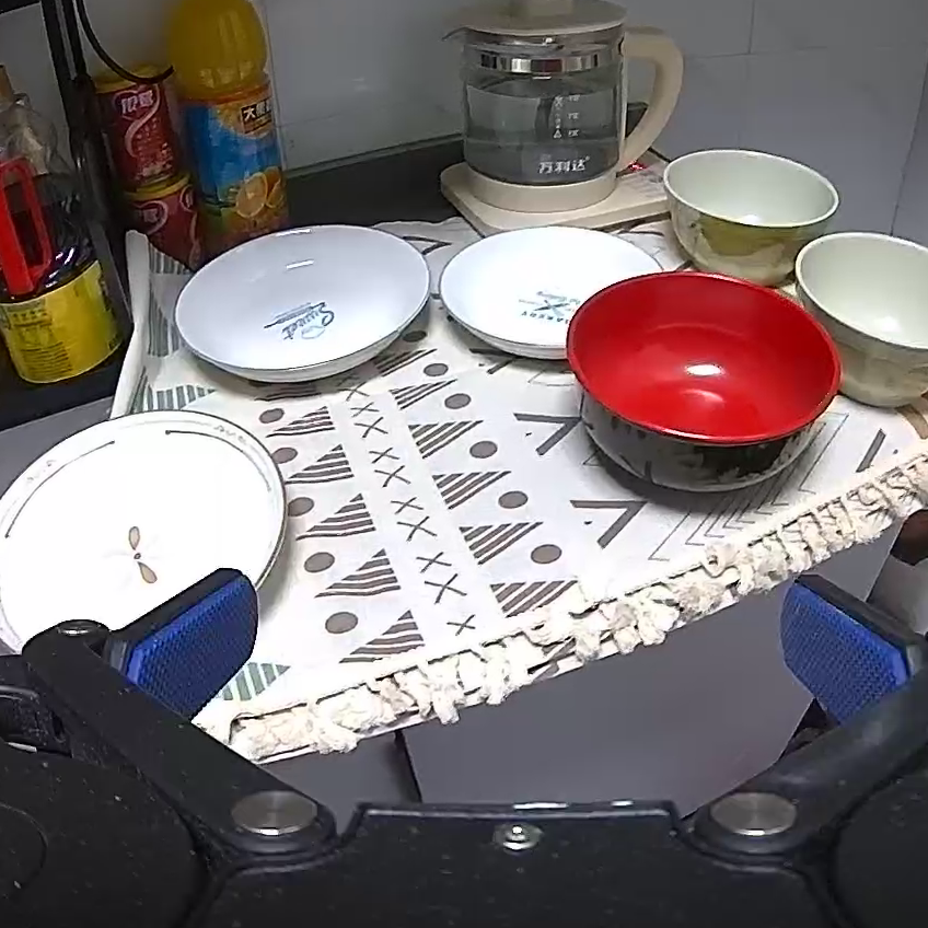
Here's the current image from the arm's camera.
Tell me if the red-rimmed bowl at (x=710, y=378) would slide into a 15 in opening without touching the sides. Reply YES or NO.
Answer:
YES
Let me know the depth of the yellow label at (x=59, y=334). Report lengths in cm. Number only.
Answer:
51.0
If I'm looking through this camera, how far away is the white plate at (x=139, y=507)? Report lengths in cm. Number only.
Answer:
45.8
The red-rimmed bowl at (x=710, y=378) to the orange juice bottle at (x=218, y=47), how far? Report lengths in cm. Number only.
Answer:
44.6
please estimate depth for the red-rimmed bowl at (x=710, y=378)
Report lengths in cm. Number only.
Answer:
52.2
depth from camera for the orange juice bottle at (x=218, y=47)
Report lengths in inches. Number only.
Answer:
22.4
